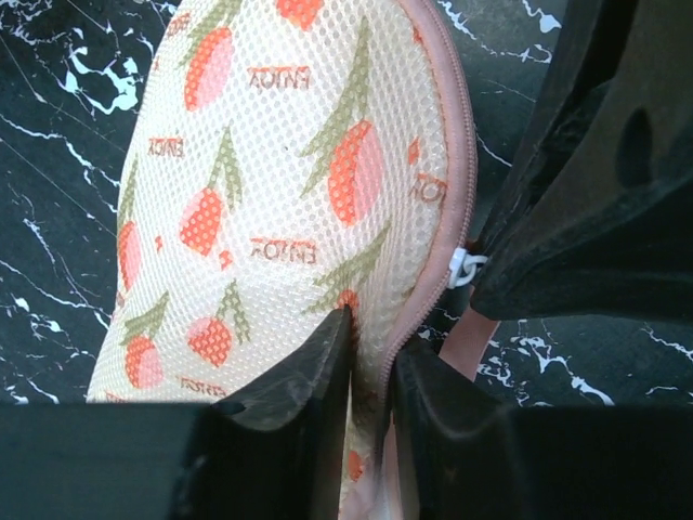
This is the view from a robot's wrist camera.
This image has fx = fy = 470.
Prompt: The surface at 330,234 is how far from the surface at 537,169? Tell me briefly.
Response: They're about 7 cm apart.

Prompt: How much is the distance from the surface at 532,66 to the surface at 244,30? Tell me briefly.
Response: Best guess: 12 cm.

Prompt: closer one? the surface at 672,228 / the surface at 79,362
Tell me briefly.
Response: I'd say the surface at 672,228.

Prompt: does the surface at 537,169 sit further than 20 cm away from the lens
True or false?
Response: false

